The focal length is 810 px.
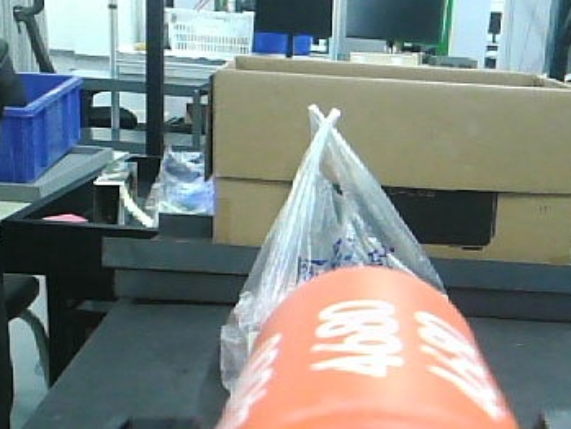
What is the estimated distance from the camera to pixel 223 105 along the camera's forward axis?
0.93m

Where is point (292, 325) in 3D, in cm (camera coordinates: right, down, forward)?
(0.1, 1.8, 12.9)

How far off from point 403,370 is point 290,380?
0.01m

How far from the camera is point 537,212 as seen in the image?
982 mm

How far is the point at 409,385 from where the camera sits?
91mm

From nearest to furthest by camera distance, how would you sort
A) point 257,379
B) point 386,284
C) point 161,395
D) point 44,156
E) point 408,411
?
point 408,411
point 257,379
point 386,284
point 161,395
point 44,156

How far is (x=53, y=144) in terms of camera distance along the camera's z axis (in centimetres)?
165.7

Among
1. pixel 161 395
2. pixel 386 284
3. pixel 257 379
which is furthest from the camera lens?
pixel 161 395

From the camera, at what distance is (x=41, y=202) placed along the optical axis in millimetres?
1461

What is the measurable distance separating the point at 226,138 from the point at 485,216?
329 mm

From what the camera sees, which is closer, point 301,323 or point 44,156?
point 301,323

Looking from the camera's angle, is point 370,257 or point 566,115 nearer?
point 370,257

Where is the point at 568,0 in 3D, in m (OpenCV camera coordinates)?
(0.642, -0.485, 1.807)

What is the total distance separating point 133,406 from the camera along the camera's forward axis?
0.75 m

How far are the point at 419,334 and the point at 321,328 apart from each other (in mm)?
15

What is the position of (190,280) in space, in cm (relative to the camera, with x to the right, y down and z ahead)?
(-11.3, 8.0, 98.0)

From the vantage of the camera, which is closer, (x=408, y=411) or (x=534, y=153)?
(x=408, y=411)

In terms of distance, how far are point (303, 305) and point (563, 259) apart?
0.93 meters

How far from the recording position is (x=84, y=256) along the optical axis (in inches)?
52.51

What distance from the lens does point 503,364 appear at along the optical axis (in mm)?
863

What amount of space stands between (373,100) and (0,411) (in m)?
0.66

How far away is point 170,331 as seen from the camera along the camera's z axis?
92.1cm

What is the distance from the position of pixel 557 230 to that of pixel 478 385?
3.093 feet
